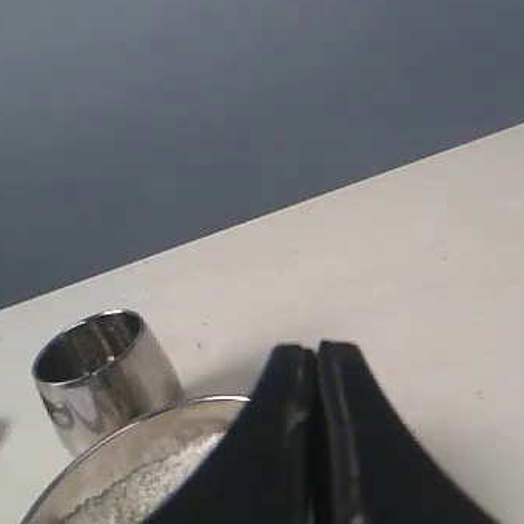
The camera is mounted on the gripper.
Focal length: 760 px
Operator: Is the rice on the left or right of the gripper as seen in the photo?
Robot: Left.
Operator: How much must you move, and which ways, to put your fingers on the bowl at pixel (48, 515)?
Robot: 126 mm to the left, 196 mm down and 186 mm forward.
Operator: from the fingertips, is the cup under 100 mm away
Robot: No.
